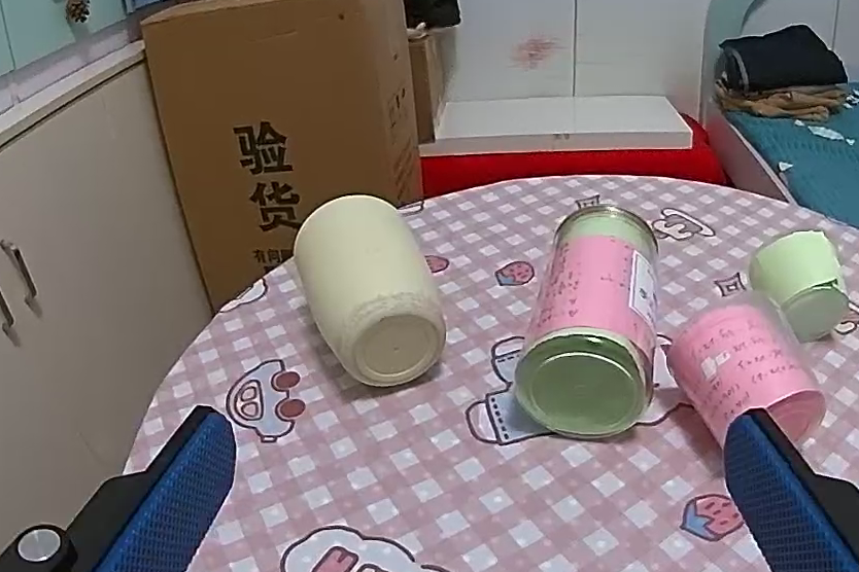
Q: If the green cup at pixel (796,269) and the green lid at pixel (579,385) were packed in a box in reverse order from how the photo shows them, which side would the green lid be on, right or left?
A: right
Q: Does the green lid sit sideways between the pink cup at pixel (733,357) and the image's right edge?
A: no
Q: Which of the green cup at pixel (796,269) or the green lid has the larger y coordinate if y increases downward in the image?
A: the green lid
